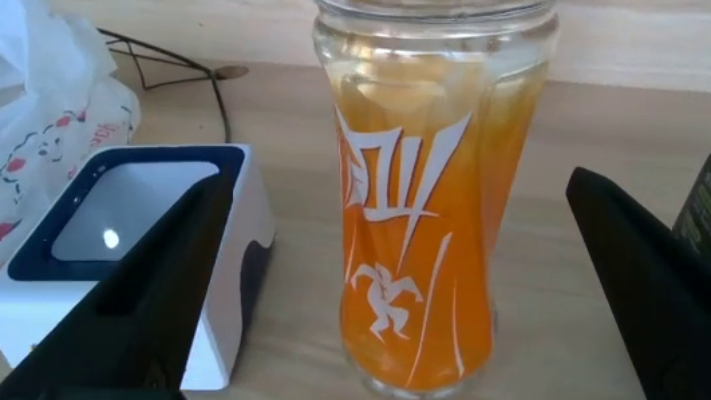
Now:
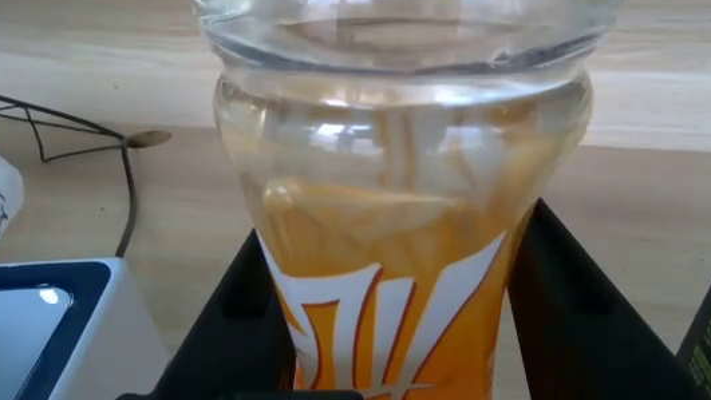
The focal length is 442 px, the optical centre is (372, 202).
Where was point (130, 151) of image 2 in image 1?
[218, 82]
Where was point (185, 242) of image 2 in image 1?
[272, 155]
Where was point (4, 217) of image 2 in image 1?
[130, 128]
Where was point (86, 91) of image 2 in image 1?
[175, 29]
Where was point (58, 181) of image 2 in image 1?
[161, 104]
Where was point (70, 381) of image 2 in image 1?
[227, 217]
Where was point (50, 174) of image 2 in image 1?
[153, 100]
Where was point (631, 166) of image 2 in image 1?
[678, 105]
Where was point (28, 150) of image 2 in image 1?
[132, 79]
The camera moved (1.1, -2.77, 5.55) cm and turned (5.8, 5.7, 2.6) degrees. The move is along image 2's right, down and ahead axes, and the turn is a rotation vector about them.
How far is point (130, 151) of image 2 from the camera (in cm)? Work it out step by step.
Match in image 1: (218, 82)
Lens distortion: small
With the camera's turn undone = (218, 82) rotated by (-5.8, -5.7, -2.6) degrees = (166, 133)
Shift in x = 166 - 130 = 36 px
Pixels from centre = 166 - 372 = -206 px
Depth = (focal length * move right - pixels from centre * move ahead) / shift = (442 * 1.1 - (-206) * 5.55) / 36 = (486.2 - (-1143.3)) / 36 = 1629.5 / 36 = 45.3 cm
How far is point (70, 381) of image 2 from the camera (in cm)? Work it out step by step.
Match in image 1: (227, 217)
Lens distortion: small
With the camera's turn undone = (227, 217) rotated by (-5.8, -5.7, -2.6) degrees = (177, 272)
Shift in y = 272 - 381 = -109 px
Pixels from centre = 272 - 202 = 70 px
Depth = (focal length * move down - pixels from centre * move ahead) / shift = (442 * (-2.77) - 70 * 5.55) / (-109) = (-1224.34 - 388.5) / (-109) = -1612.84 / (-109) = 14.8 cm
